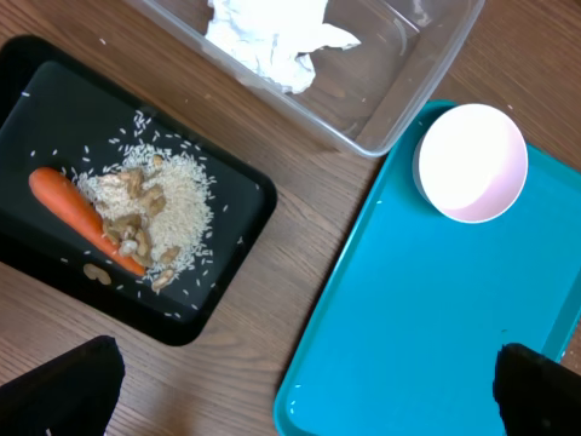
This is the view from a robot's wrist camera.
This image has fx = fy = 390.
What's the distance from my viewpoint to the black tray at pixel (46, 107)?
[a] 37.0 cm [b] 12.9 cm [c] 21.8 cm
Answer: a
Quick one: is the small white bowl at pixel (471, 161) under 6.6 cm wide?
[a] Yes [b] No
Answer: b
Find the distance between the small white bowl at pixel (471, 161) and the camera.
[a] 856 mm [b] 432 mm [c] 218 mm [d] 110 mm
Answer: b
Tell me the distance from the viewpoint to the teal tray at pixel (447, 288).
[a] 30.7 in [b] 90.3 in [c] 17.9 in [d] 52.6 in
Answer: c
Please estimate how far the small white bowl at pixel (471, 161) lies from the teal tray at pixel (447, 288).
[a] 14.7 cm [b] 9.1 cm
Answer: a
